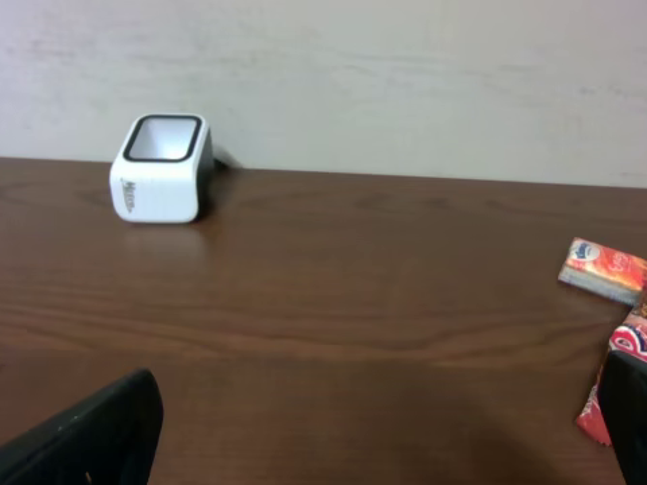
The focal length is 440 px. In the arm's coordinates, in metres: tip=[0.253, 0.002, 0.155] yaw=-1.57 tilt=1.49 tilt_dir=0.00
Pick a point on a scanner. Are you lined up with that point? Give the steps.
Scanner: pixel (161, 167)
Spot straight below the gripper: below the picture
Offset right in the picture ≈ -0.206 m
Offset up in the picture ≈ 0.343 m
Picture right, in the arm's axes = (cos(yaw), sin(yaw)) = (cos(-1.57), sin(-1.57)) = (0.001, -1.000)
Picture up, in the arm's axes = (-sin(yaw), cos(yaw)) = (1.000, 0.001)
Move = offset right * picture right + offset up * picture up = -0.206 * (0.001, -1.000) + 0.343 * (1.000, 0.001) = (0.343, 0.206) m
New position = tip + move = (0.253, 0.002) + (0.343, 0.206) = (0.596, 0.208) m
Length of the move = sqrt(0.343^2 + 0.206^2) = 0.400 m
Lined up (within 0.02 m)? 0.400 >= 0.02, so no
